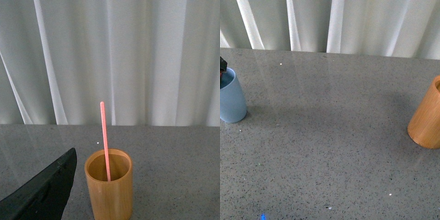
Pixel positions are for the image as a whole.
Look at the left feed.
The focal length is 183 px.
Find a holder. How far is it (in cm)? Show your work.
Position in the image: (109, 194)
Edge pixels: (87, 184), (132, 183)
Size in pixels = √((132 - 87)² + (184 - 183)²) = 45 px
Real size ≈ 7.5 cm
Distance from the camera = focal length × real size / size in pixels = 183 × 7.5 / 45 = 30.5 cm
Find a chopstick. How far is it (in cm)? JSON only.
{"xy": [104, 138], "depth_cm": 33.4}
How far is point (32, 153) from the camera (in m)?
0.53
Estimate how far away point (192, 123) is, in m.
0.65
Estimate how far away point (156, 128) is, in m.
0.63
